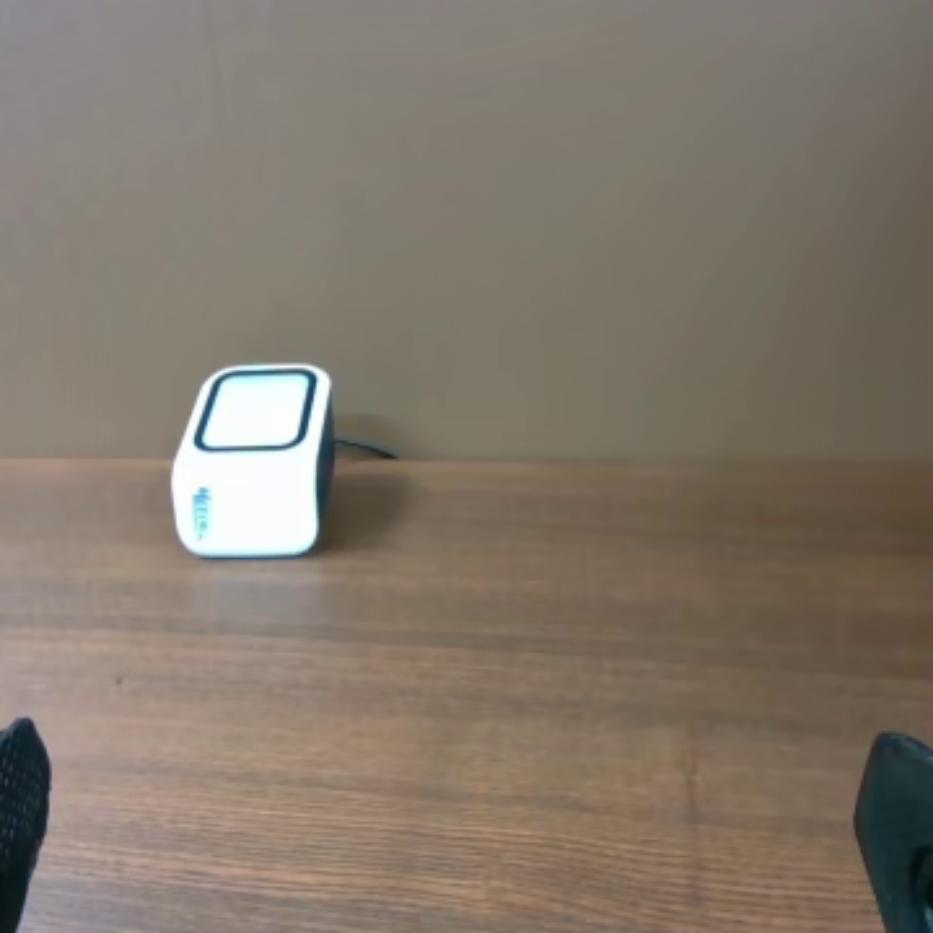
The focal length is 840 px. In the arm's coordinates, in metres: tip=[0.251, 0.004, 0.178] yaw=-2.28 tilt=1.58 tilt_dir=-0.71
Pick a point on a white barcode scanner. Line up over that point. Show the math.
White barcode scanner: pixel (257, 449)
Where the gripper would land: below the image
Gap right in the image: about -0.126 m
Gap up in the image: about 0.399 m
Image right, in the arm's axes = (cos(yaw), sin(yaw)) = (cos(-2.28), sin(-2.28)) = (-0.651, -0.759)
Image up, in the arm's axes = (-sin(yaw), cos(yaw)) = (0.759, -0.651)
Move = gap right * image right + gap up * image up = -0.126 * (-0.651, -0.759) + 0.399 * (0.759, -0.651) = (0.385, -0.164) m
Goal = tip + move = (0.251, 0.004) + (0.385, -0.164) = (0.636, -0.160) m
Length of the move = sqrt(0.385^2 + (-0.164)^2) = 0.418 m
Lined up already (within 0.02 m)? 0.418 >= 0.02, so no
